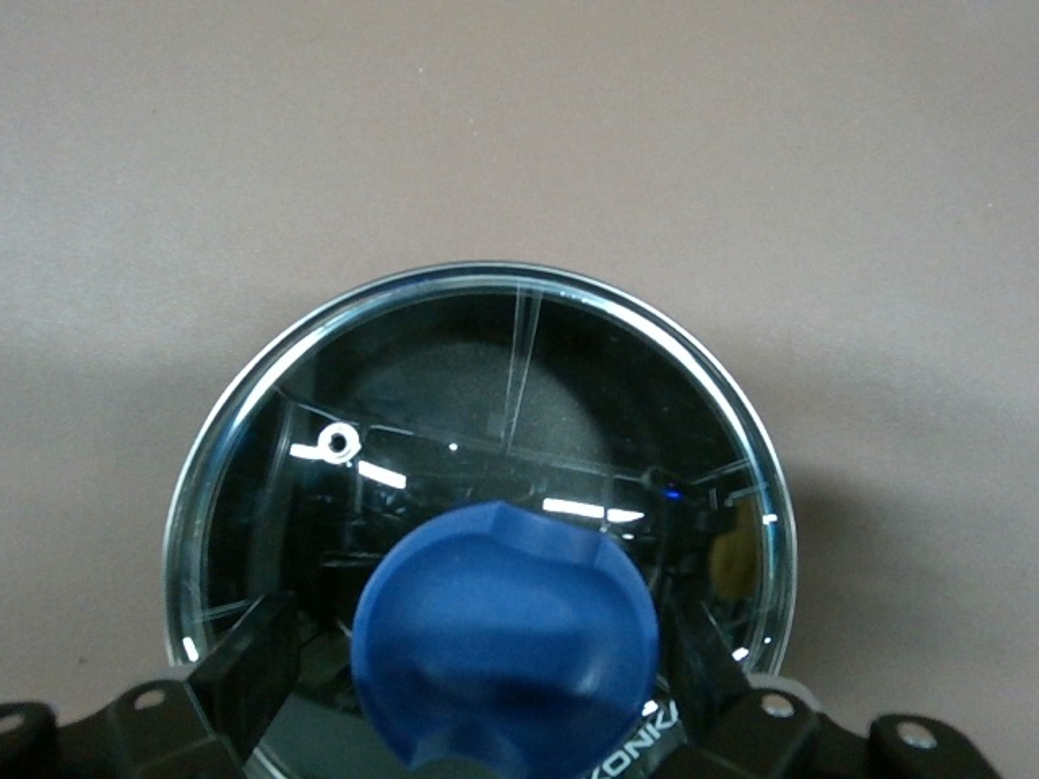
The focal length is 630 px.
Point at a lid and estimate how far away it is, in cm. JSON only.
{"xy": [448, 388], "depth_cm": 19.7}
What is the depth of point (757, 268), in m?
0.264
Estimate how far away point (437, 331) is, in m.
0.189
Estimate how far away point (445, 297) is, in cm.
17.7
